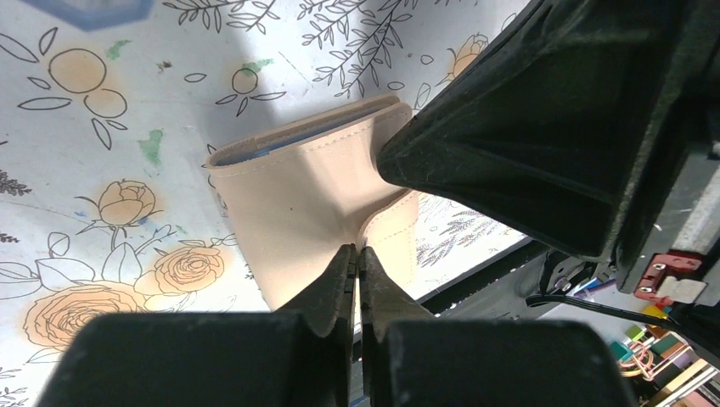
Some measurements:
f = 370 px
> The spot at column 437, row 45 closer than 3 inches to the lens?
No
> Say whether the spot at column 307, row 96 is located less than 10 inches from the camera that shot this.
Yes
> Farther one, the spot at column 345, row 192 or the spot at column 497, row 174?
spot at column 345, row 192
